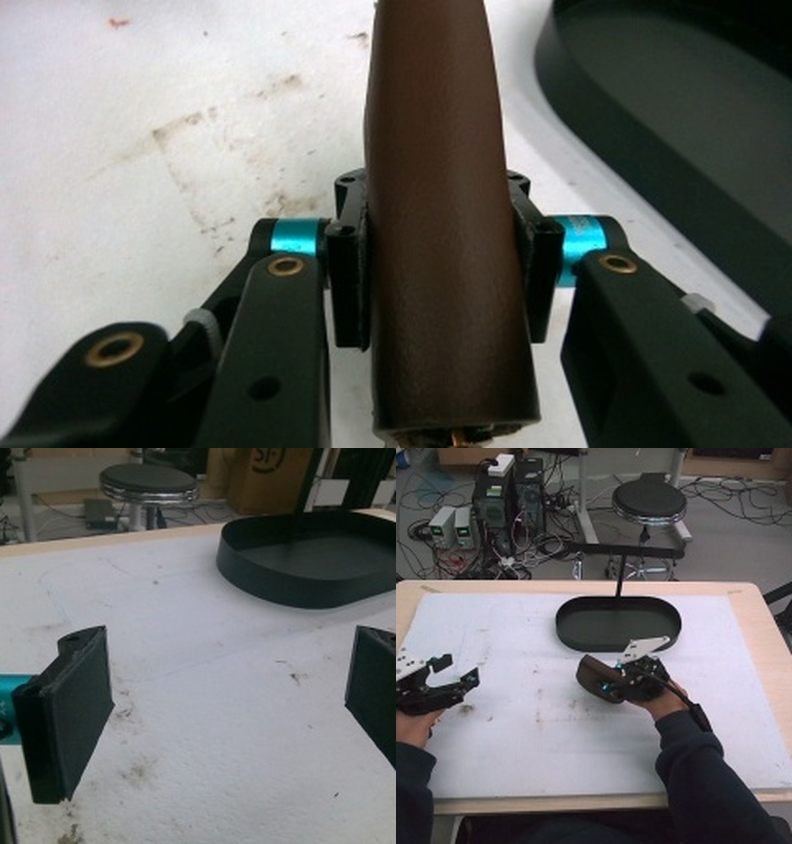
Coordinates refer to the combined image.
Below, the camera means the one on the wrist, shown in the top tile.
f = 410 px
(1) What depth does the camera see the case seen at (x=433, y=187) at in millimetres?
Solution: about 87 millimetres
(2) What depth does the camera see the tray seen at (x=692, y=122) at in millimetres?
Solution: about 205 millimetres
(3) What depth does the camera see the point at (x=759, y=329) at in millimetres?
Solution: about 152 millimetres
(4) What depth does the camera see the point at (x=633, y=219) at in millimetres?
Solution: about 174 millimetres
